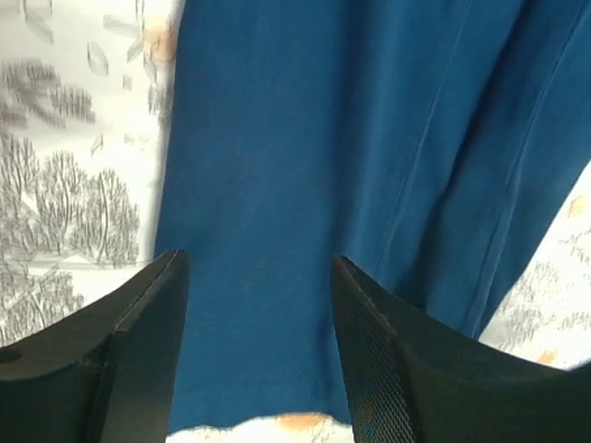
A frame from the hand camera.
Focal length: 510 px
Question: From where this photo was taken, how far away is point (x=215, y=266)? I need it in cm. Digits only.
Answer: 22

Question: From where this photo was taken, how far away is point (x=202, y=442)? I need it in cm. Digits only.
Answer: 29

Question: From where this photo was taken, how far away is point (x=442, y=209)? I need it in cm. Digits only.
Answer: 25

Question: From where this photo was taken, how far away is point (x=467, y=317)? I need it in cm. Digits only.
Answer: 30

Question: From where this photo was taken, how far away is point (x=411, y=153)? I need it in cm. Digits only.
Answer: 23

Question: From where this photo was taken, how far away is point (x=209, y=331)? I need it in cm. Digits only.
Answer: 24

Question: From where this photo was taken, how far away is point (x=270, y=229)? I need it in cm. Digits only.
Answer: 22

